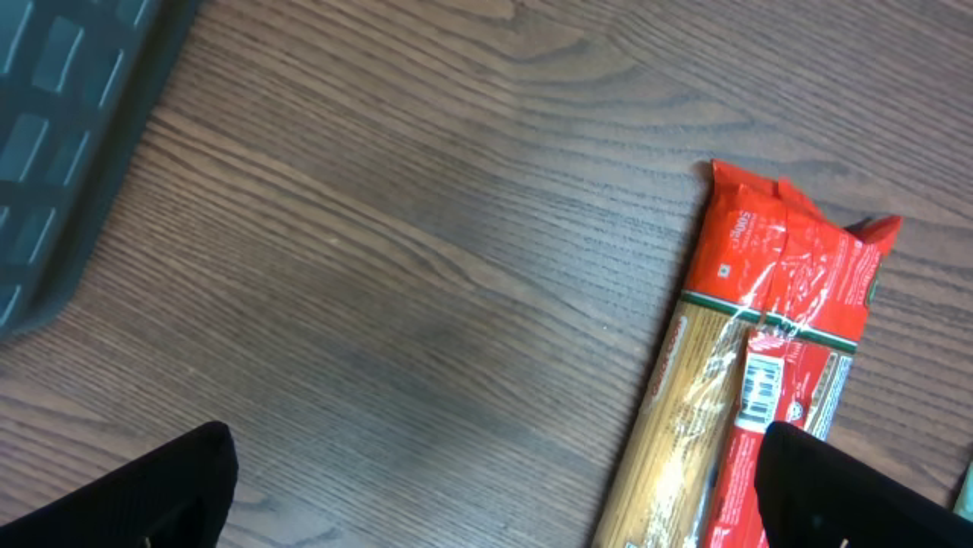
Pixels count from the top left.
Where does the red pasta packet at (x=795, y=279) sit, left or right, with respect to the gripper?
Right, that's it.
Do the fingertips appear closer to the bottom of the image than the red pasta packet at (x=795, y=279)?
Yes.
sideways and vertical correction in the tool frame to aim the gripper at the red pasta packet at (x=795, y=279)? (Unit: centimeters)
It's 13.5 centimeters right and 2.4 centimeters down in the gripper's frame.
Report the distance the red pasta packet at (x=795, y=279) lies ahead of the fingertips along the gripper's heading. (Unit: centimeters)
12.2 centimeters more.
